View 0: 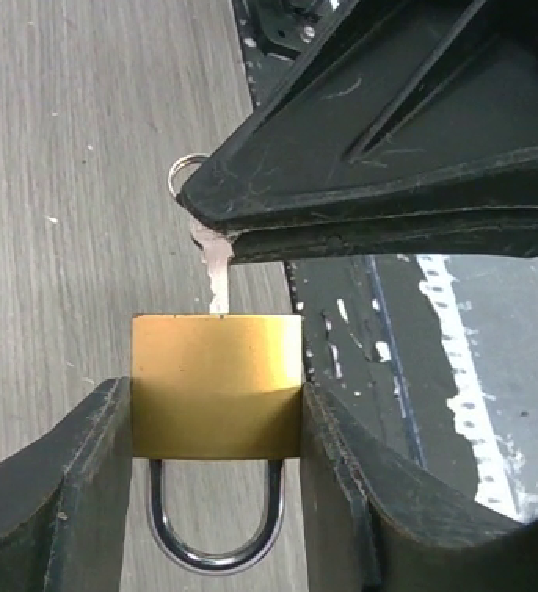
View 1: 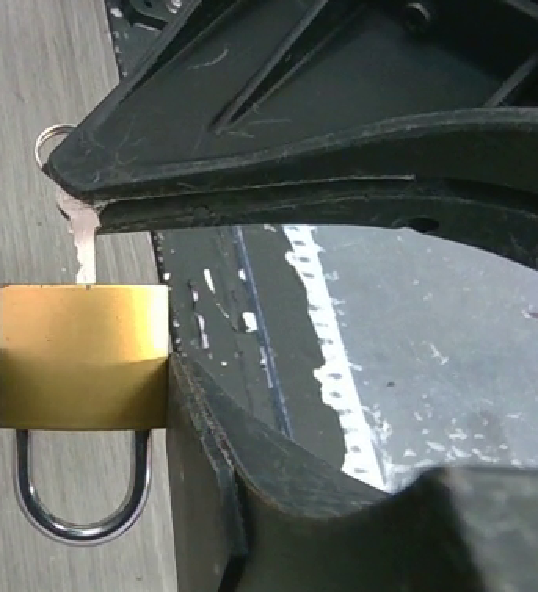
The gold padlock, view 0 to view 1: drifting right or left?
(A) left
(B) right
A
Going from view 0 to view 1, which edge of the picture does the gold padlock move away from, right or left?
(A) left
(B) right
B
